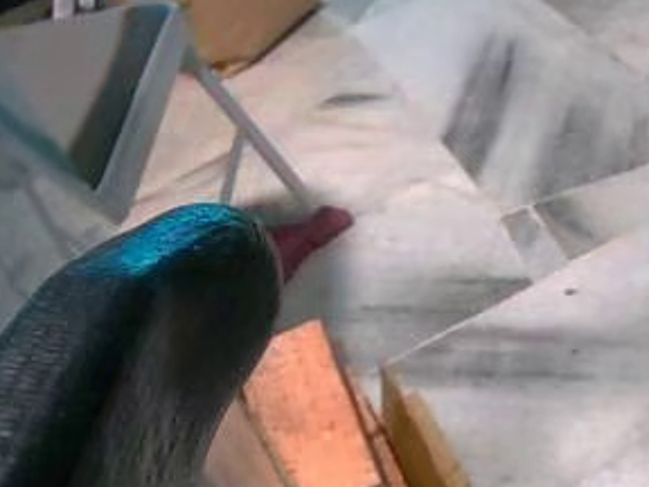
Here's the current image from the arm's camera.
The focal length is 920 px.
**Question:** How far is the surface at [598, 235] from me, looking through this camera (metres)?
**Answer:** 1.109 metres

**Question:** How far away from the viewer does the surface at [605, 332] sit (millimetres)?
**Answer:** 1005 millimetres

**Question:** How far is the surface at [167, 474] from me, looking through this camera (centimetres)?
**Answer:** 8.1 centimetres

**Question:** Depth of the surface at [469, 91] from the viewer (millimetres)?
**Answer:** 1403 millimetres

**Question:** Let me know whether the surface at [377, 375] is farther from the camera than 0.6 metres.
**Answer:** Yes

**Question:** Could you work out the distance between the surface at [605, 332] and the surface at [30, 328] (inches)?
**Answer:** 39.2 inches

